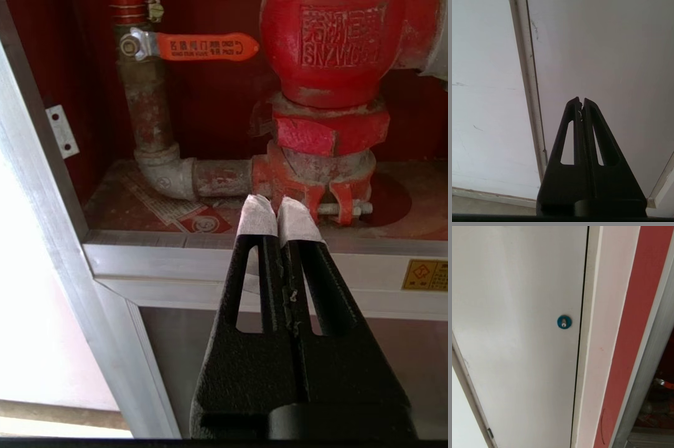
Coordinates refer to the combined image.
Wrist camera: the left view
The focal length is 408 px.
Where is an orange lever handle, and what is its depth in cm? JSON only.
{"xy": [205, 46], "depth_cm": 27.4}
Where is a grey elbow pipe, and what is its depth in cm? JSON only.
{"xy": [164, 171], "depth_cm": 37.0}
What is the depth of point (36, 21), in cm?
30.2
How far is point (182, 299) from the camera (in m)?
0.367
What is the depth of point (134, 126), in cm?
34.9
